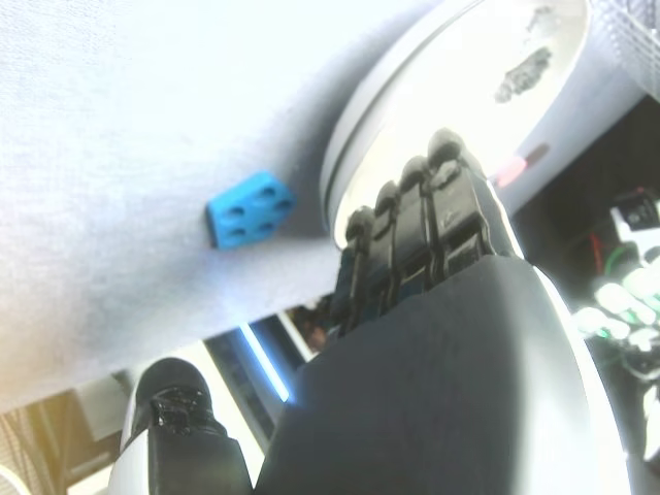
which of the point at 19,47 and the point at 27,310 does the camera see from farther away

The point at 27,310.

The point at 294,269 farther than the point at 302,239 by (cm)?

4.0 cm.

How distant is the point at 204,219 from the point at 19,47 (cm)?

9.8 cm.

